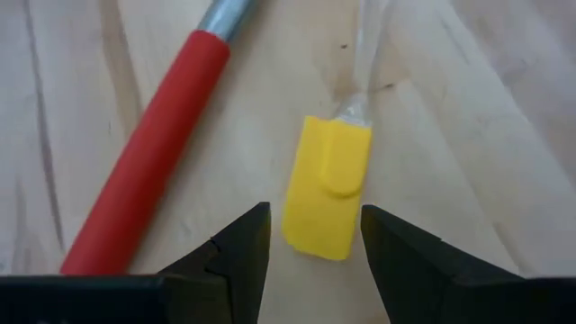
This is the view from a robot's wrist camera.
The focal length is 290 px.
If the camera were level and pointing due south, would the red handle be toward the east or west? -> east
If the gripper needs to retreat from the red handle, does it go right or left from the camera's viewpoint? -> right
